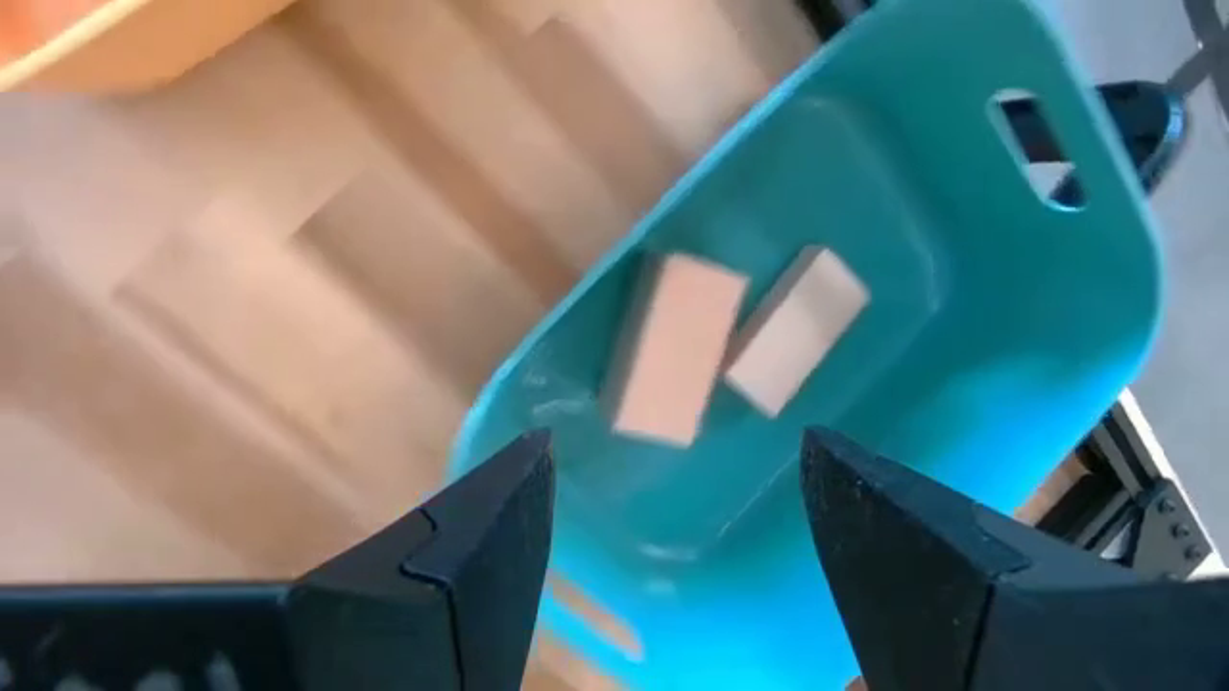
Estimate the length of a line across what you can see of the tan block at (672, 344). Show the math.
Physical size ~ 6.1 cm
Endpoints: (642, 436), (701, 259)
Size in pixels = sqrt((701 - 642)**2 + (436 - 259)**2) = 187 px
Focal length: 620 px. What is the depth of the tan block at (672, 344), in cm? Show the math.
Depth = focal length * physical size / size in pixels = 620 * 6.1 / 187 = 20.2 cm
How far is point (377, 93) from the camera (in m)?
0.19
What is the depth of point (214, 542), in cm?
20.8
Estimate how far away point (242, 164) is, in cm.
18.8
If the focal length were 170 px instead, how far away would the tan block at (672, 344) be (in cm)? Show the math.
Depth = focal length * physical size / size in pixels = 170 * 6.1 / 187 = 5.5 cm
